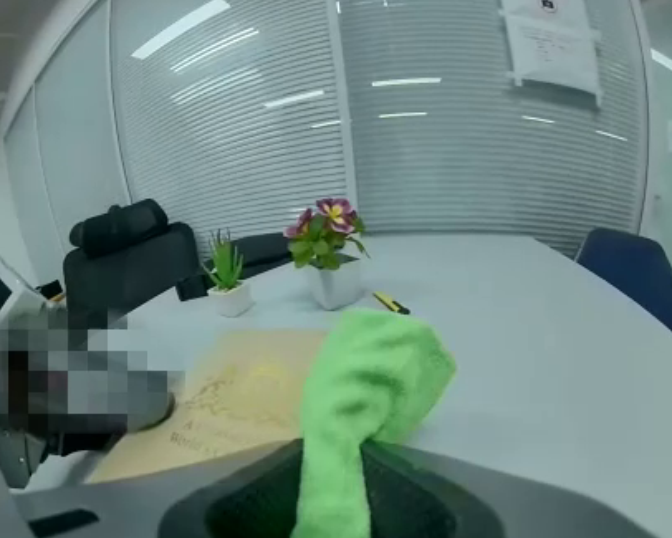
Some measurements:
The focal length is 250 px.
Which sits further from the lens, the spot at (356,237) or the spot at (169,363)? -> The spot at (356,237).
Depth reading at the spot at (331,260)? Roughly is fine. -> About 31cm.
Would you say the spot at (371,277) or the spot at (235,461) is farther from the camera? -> The spot at (371,277).
